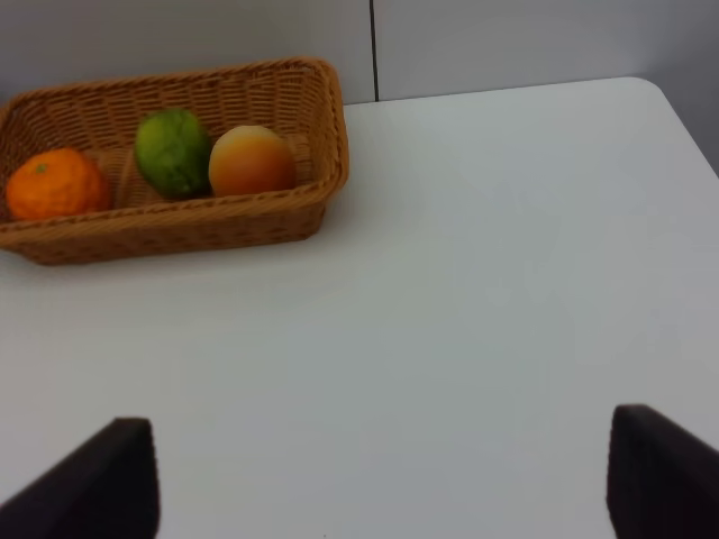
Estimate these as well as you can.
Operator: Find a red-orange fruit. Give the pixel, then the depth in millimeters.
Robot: (252, 161), 521 mm
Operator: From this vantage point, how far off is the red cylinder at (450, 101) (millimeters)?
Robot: The camera can't see the red cylinder from here.
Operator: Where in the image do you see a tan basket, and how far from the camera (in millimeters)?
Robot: (169, 230), 515 mm
